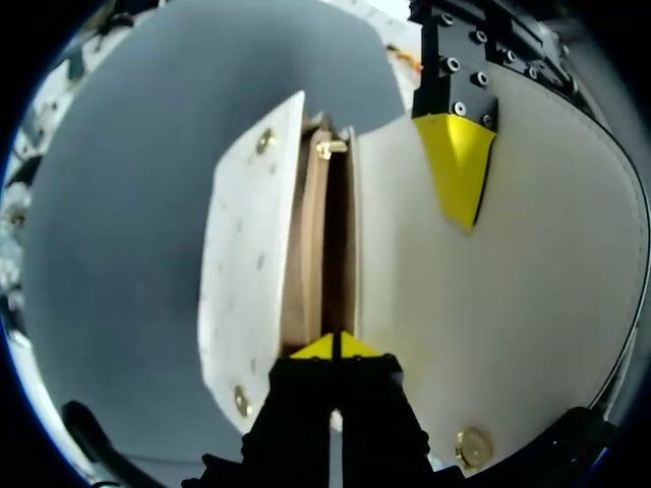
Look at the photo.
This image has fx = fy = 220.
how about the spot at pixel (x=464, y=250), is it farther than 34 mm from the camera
yep
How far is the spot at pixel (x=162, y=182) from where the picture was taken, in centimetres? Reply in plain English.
The spot at pixel (x=162, y=182) appears at a camera distance of 16.6 cm.
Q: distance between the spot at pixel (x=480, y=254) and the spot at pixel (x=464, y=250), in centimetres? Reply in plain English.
A string stretched from the spot at pixel (x=480, y=254) to the spot at pixel (x=464, y=250) would measure 0.8 cm.
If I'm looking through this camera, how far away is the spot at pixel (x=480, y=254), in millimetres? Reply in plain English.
The estimated depth of the spot at pixel (x=480, y=254) from the camera is 67 mm.
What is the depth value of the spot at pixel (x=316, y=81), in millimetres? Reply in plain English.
In camera coordinates, the spot at pixel (x=316, y=81) has a depth of 293 mm.
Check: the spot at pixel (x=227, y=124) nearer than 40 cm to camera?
yep
